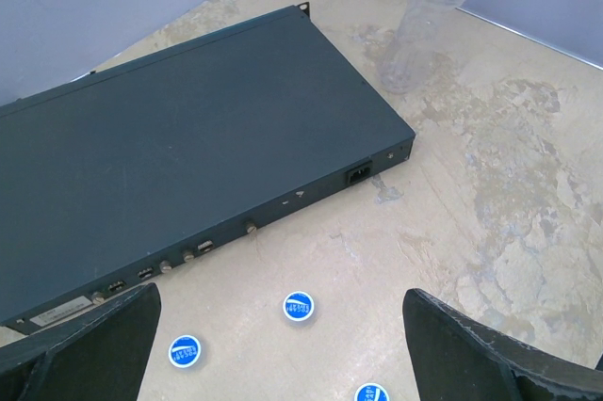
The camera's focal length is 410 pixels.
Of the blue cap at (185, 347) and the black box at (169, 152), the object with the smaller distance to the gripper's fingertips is the blue cap.
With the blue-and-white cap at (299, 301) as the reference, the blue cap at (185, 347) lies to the left in the picture.
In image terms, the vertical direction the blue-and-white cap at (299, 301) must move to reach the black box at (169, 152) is up.
